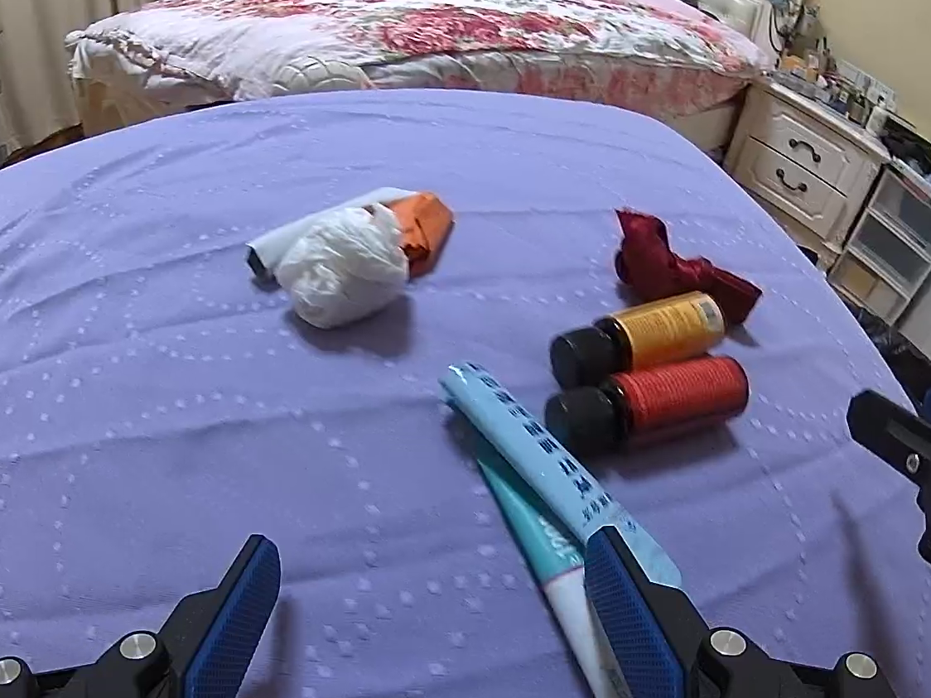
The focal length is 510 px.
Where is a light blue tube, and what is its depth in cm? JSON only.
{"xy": [573, 497], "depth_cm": 12.8}
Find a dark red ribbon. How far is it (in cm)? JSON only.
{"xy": [652, 268], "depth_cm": 18.4}
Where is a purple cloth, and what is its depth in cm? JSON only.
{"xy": [40, 426], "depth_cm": 14.6}
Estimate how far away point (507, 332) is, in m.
0.184
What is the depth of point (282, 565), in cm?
12.8
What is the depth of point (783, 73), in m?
1.135
